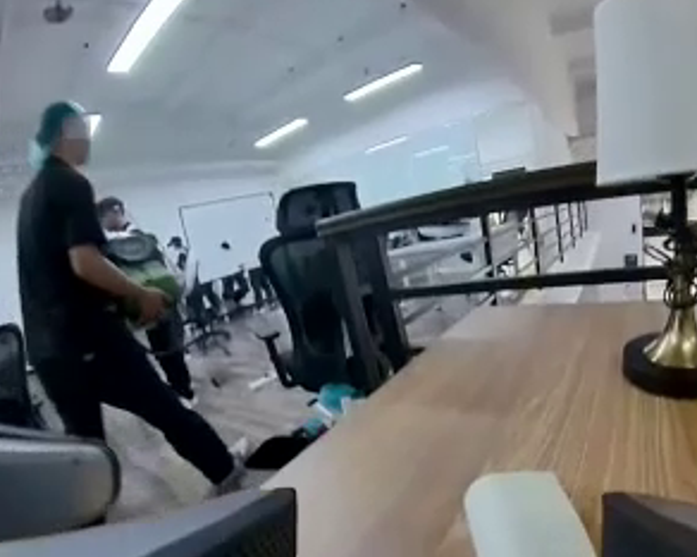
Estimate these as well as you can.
(1) Find the distance between the point at <330, 364> and the camera.
a) 146 cm
b) 75 cm
c) 285 cm
Solution: a
(2) quick check: the point at <342, 123> or the point at <447, 82> closer to cam?
a) the point at <447, 82>
b) the point at <342, 123>
Solution: a
(3) Give me the depth of the point at <270, 268>.
a) 135 cm
b) 47 cm
c) 229 cm
d) 80 cm
Solution: a
(4) Now find how far the point at <628, 77> is from the point at <342, 123>.
a) 321 cm
b) 621 cm
Solution: b
(5) how far is it the point at <270, 268> to the point at <387, 546>
a) 120 cm
b) 239 cm
Solution: a
